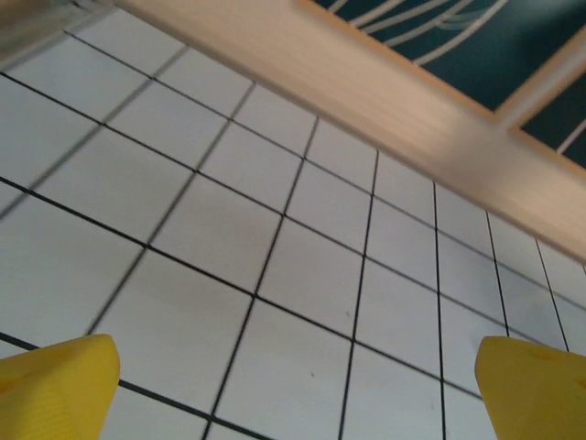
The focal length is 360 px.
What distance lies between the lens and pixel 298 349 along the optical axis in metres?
0.302

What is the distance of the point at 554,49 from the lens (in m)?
0.425

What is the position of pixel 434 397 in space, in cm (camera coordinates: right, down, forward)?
(13.1, 16.1, 32.9)

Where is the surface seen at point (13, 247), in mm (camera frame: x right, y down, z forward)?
(-199, 18, 256)

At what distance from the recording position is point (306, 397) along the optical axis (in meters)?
0.282

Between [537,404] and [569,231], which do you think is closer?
[537,404]

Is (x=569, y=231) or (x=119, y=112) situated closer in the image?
(x=119, y=112)

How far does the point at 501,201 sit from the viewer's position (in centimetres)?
57.5

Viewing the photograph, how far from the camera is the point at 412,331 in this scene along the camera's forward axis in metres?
0.363

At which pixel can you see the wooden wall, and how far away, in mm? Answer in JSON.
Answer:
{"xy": [394, 101], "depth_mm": 508}

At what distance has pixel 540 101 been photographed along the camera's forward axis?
0.467 m

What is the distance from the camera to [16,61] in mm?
350

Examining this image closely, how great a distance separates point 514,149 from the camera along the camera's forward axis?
51.8cm

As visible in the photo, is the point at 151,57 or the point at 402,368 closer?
the point at 402,368

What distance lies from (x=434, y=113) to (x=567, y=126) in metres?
0.173

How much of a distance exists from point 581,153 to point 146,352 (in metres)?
0.596

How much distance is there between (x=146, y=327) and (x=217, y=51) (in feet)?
1.310

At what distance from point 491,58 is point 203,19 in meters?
0.377
